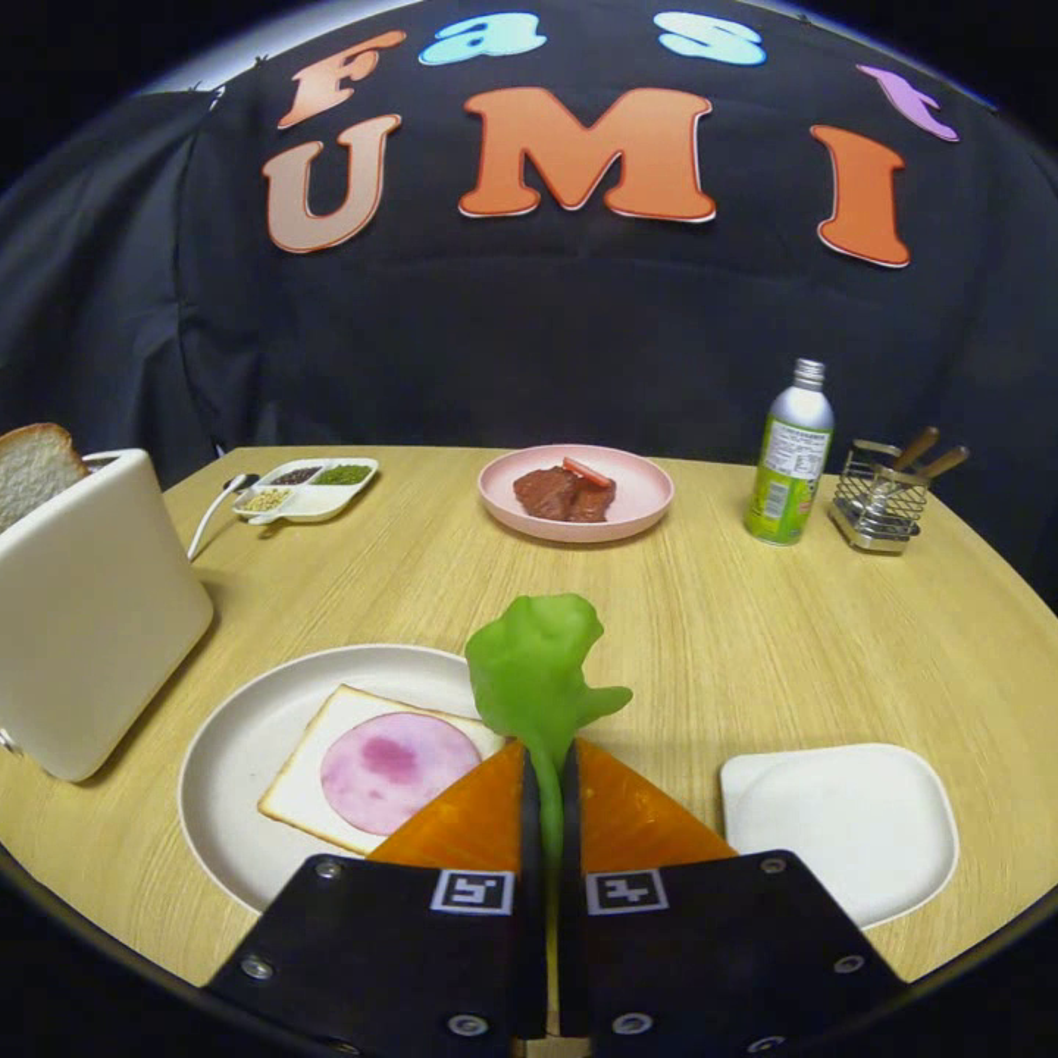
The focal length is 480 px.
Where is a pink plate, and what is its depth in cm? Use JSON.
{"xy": [603, 531], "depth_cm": 44.1}
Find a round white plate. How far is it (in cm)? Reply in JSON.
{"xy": [250, 850], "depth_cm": 15.1}
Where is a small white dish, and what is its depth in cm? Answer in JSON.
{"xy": [844, 803], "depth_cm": 18.9}
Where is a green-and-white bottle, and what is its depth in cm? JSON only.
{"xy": [798, 428], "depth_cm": 38.7}
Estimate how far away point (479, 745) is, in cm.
21.8
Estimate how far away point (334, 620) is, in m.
0.342
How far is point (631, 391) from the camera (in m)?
0.690
